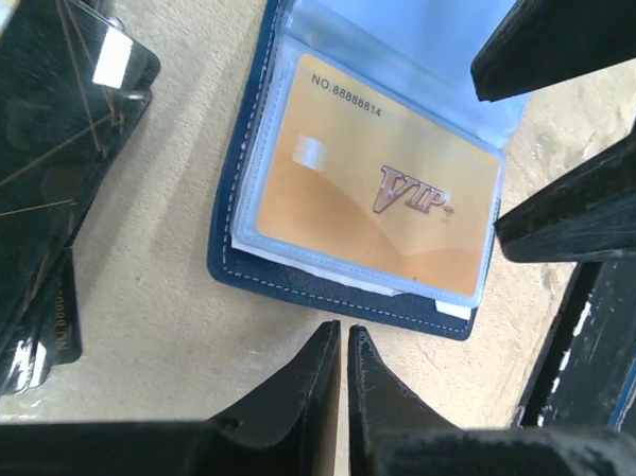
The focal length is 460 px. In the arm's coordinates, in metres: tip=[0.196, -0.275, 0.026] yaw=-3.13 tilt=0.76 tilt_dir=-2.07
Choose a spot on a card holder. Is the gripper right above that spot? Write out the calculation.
Card holder: pixel (325, 37)
Going straight down, the gripper lands at: (323, 315)
Error right in the image ≈ -0.003 m
Error up in the image ≈ 0.092 m
Image right, in the arm's axes = (cos(yaw), sin(yaw)) = (cos(-3.13), sin(-3.13)) = (-1.000, -0.012)
Image up, in the arm's axes = (-sin(yaw), cos(yaw)) = (0.012, -1.000)
Move = error right × image right + error up × image up = -0.003 × (-1.000, -0.012) + 0.092 × (0.012, -1.000) = (0.004, -0.092) m
Target = tip + move = (0.196, -0.275) + (0.004, -0.092) = (0.200, -0.367) m
Length of the move = √(0.004² + (-0.092)²) = 0.092 m
Lined up (within 0.02 m)? 0.092 ≥ 0.02, so no
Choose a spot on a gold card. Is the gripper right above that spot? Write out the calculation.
Gold card: pixel (378, 198)
Going straight down, the gripper lands at: (323, 315)
Error right in the image ≈ 0.012 m
Error up in the image ≈ 0.044 m
Image right, in the arm's axes = (cos(yaw), sin(yaw)) = (cos(-3.13), sin(-3.13)) = (-1.000, -0.012)
Image up, in the arm's axes = (-sin(yaw), cos(yaw)) = (0.012, -1.000)
Move = error right × image right + error up × image up = 0.012 × (-1.000, -0.012) + 0.044 × (0.012, -1.000) = (-0.011, -0.044) m
Target = tip + move = (0.196, -0.275) + (-0.011, -0.044) = (0.185, -0.319) m
Length of the move = √((-0.011)² + (-0.044)²) = 0.045 m
Lined up (within 0.02 m)? 0.045 ≥ 0.02, so no
